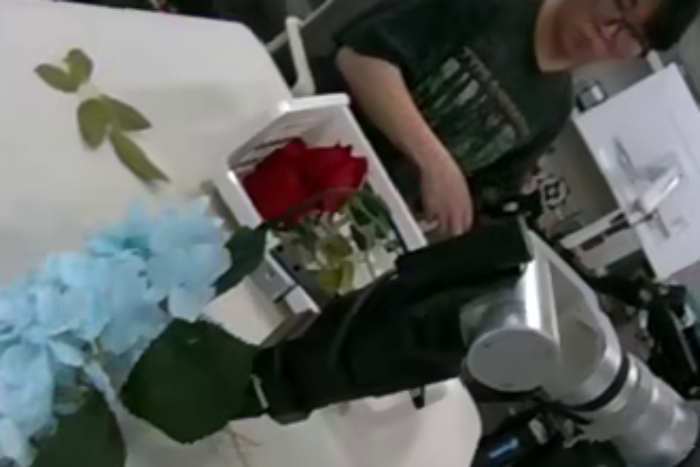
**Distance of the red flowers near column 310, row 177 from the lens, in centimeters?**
Roughly 94.4 centimeters

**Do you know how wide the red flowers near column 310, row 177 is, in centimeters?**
Roughly 13.3 centimeters

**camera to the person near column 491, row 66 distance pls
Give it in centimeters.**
Roughly 150.0 centimeters

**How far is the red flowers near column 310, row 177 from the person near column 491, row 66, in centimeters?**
Roughly 69.2 centimeters

